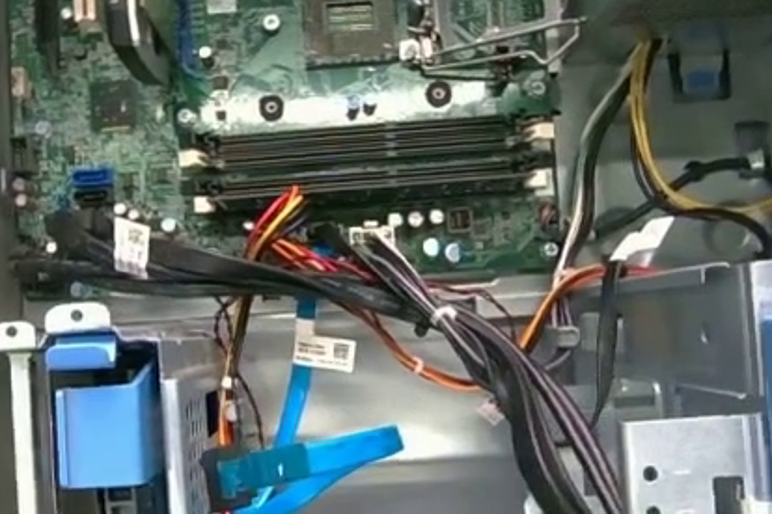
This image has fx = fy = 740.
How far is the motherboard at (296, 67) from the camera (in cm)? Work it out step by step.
Real size ≈ 24.6 cm
Endpoints: (12, 67), (554, 67)
Size in the image = 554 − 12 = 542 px
Depth = focal length × real size / size in the image = 740 × 24.6 / 542 = 33.6 cm
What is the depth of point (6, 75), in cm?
33.9
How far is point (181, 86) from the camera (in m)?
0.335
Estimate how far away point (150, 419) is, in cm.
19.9
